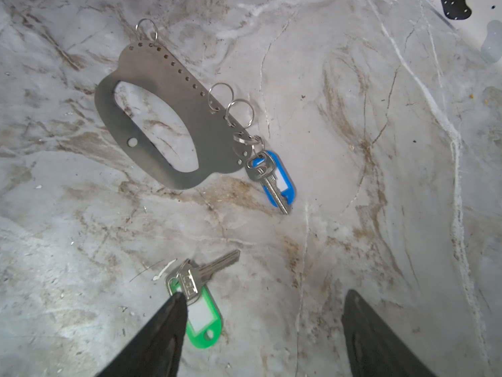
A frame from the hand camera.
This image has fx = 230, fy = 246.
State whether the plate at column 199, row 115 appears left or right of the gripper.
left

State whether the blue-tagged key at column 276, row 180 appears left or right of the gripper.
right

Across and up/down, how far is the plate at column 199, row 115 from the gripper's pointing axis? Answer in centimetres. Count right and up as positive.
[-5.6, 4.1]

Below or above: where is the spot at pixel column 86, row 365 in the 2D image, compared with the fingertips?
below

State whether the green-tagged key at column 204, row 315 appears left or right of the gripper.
left

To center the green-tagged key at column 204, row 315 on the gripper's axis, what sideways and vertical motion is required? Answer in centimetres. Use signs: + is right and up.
[-4.0, -6.4]

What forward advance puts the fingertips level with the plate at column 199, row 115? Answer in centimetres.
14.0

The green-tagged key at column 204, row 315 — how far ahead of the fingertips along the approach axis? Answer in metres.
0.036

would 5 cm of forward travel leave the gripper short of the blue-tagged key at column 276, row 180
yep

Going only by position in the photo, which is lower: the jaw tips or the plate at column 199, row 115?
the jaw tips

